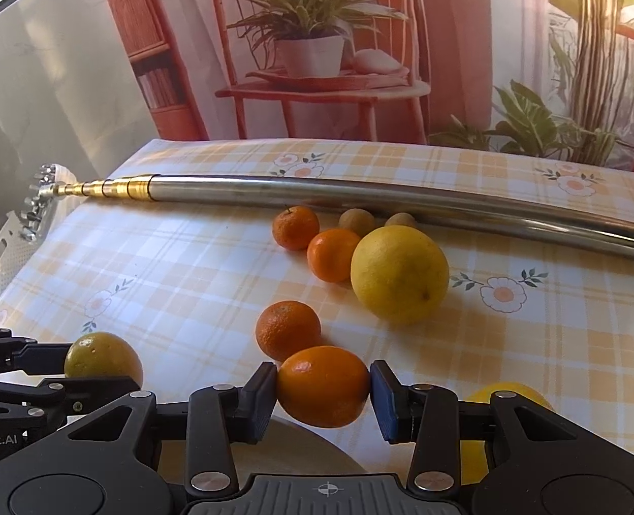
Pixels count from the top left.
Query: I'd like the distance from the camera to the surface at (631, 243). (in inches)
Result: 8 in
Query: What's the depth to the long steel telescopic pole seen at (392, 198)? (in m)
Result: 0.27 m
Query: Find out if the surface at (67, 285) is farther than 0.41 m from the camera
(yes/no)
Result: no
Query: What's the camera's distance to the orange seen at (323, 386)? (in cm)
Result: 12 cm
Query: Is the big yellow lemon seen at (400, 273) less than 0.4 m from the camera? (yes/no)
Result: yes
